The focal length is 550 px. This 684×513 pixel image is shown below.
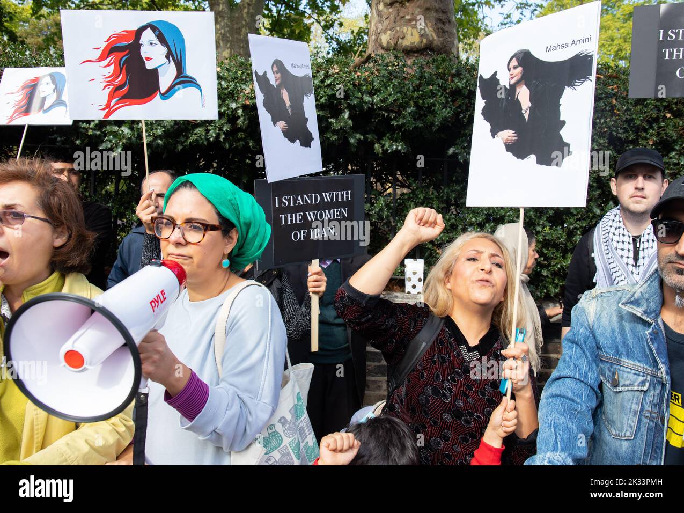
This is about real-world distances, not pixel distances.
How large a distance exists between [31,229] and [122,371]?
842 mm

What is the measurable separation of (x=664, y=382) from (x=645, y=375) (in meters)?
0.06

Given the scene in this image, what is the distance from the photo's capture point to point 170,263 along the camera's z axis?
1570mm

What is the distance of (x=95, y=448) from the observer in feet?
5.75

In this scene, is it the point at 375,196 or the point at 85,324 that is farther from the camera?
the point at 375,196

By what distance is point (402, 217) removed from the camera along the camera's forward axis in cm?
551

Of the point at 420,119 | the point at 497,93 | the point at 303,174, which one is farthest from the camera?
the point at 420,119

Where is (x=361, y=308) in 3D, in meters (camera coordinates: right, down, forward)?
(0.08, 0.22, 2.33)

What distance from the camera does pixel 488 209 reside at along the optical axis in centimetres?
534

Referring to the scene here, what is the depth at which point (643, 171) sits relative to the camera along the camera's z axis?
3800 mm

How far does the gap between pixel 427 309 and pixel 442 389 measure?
403mm

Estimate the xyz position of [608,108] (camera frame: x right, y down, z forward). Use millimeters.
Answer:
(2529, -1407, 5190)

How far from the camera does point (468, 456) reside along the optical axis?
2.25 meters

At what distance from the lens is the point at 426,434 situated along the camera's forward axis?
231cm

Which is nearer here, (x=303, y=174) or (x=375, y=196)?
(x=303, y=174)

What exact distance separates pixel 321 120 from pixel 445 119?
1.19 m

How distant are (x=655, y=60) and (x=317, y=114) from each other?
2822mm

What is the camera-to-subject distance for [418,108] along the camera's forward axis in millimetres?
5299

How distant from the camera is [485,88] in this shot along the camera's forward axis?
271 cm

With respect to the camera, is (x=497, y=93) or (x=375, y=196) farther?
(x=375, y=196)

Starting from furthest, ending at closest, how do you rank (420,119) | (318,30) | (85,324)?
1. (318,30)
2. (420,119)
3. (85,324)

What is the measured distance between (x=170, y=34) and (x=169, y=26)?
49mm

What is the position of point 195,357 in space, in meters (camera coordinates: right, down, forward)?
(-0.51, 0.35, 1.90)
